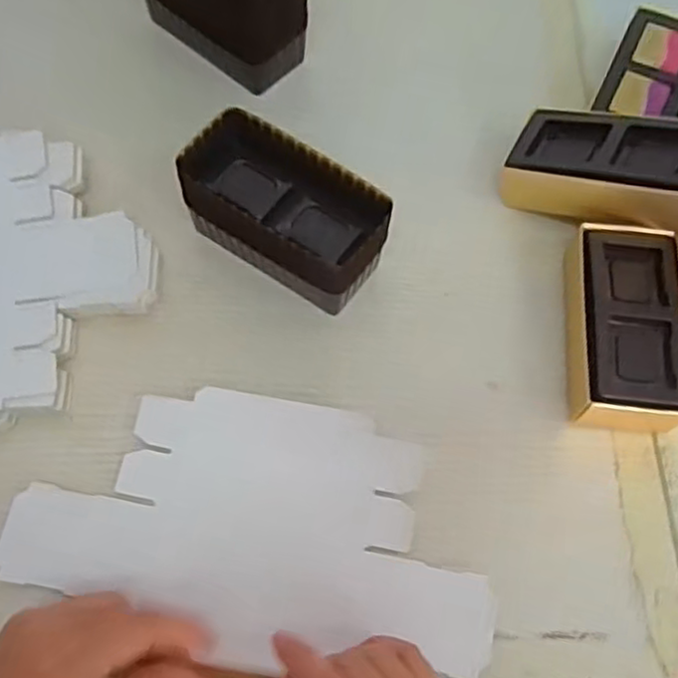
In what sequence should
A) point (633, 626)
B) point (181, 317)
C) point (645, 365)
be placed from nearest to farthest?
1. point (633, 626)
2. point (645, 365)
3. point (181, 317)

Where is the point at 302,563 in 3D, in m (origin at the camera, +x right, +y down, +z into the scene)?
(-0.019, 0.117, 0.335)

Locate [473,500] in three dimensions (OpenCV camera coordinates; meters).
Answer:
(0.071, 0.087, 0.350)

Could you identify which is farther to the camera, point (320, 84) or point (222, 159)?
point (320, 84)

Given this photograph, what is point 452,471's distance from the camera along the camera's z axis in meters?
0.356

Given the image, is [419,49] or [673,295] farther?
[419,49]

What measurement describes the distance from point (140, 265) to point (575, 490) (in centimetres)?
27.7

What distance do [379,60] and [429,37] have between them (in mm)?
41

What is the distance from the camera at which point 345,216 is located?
1.301 feet

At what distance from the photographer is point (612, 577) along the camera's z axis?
1.110 ft

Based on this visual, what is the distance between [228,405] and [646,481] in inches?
9.15

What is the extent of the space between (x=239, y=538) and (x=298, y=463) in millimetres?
50

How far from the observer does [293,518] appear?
345 mm

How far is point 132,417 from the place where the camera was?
1.206 feet

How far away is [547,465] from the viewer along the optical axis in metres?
0.367

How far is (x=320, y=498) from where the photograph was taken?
13.74 inches

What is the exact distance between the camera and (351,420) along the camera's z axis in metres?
0.367

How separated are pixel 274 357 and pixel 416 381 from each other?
0.082 meters

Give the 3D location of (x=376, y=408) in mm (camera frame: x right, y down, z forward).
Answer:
(21, 41, 371)

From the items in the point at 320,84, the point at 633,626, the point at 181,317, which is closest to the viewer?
the point at 633,626

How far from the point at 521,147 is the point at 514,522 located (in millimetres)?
229

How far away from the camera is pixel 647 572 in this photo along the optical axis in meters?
0.340
